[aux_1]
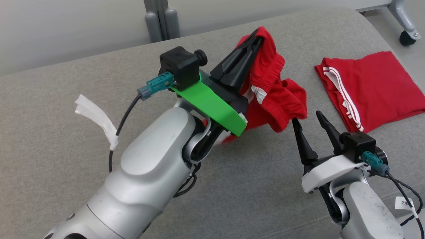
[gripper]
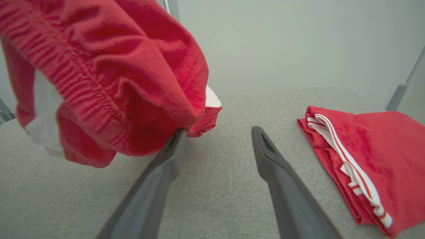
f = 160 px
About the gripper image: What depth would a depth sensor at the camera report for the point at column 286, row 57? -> Around 65.3 centimetres.
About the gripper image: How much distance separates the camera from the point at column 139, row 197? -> Around 6.1 centimetres.
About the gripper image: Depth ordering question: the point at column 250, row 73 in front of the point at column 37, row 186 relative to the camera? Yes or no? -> No.
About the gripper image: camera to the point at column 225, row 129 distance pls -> Around 30.0 centimetres.
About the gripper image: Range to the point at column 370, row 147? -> Around 20.8 centimetres.
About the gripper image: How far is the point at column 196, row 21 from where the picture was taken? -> Around 59.9 centimetres.
